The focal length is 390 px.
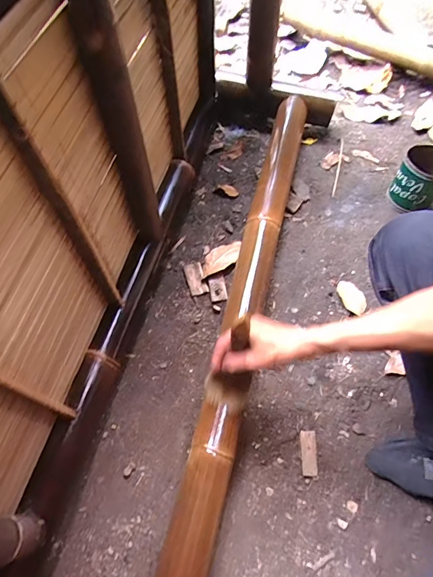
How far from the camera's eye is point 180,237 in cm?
84.4

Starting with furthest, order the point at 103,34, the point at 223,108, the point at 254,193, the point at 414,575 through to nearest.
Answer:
the point at 223,108, the point at 254,193, the point at 414,575, the point at 103,34

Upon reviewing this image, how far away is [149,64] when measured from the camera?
624 millimetres

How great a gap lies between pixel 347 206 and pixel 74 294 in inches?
24.74

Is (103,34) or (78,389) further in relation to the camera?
(78,389)

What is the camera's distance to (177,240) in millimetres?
839

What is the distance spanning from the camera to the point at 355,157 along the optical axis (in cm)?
94.6

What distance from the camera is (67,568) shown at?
57.8 cm

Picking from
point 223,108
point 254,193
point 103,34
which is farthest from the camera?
point 223,108

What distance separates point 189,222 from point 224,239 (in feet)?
0.294

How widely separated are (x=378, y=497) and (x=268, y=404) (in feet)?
0.722

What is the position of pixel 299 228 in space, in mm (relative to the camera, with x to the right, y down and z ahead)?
(183, -133, 849)

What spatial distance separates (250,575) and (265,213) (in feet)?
1.995

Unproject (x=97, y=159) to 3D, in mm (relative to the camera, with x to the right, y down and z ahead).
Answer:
(-160, -173, 520)

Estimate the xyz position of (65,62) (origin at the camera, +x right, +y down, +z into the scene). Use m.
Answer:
(-0.164, -0.245, 0.419)

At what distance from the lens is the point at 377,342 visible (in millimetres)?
432

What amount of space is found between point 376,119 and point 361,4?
21.33 inches

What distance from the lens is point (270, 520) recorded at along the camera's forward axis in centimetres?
60.4

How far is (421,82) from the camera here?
1036 millimetres

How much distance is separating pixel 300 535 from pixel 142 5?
0.823 metres

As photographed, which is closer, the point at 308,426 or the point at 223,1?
the point at 308,426

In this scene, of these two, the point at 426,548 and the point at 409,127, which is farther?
the point at 409,127

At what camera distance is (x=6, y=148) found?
354mm
